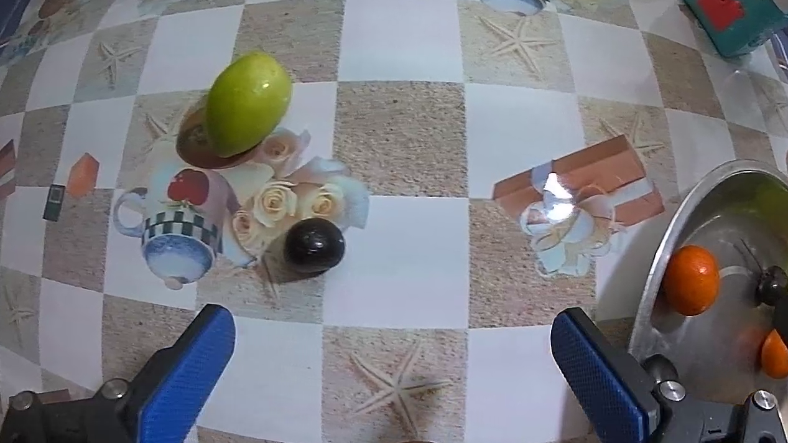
Not the length, the width: how wide is the dark round fruit located at <312, 244>, in millimetres? Answer: Around 26 millimeters across.
Tell me the distance from the camera to the orange located at <692, 269>. Give it in millimetres. Answer: That's 143 millimeters.
